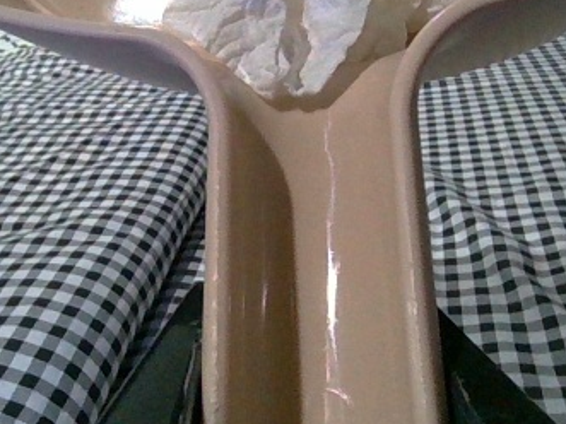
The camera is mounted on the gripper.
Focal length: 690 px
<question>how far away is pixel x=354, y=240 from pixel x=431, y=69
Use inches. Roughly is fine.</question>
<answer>around 1 in</answer>
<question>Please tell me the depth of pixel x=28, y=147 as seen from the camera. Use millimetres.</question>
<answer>around 738 mm</answer>
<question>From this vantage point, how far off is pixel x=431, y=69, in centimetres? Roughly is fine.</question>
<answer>around 10 cm</answer>
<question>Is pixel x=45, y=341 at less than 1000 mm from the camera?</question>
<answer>yes</answer>
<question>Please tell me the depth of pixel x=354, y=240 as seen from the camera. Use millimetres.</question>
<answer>around 97 mm</answer>
